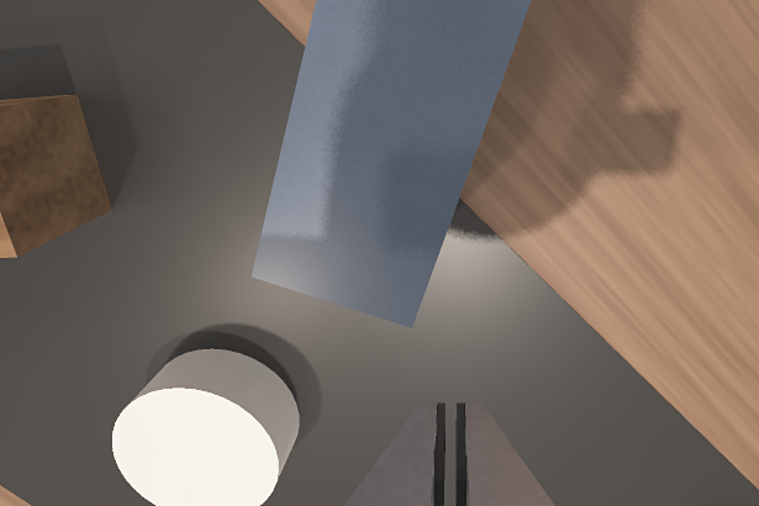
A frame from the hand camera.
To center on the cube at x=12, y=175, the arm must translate left.
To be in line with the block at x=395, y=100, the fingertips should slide 1.1 centimetres to the left.
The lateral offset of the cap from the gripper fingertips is 8.3 centimetres to the left.
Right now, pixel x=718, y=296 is 11.3 centimetres from the gripper tips.
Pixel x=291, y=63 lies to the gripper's left.
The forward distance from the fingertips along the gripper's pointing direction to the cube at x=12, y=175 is 4.3 centimetres.
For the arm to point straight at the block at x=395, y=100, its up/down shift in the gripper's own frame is 6.7 centimetres up.
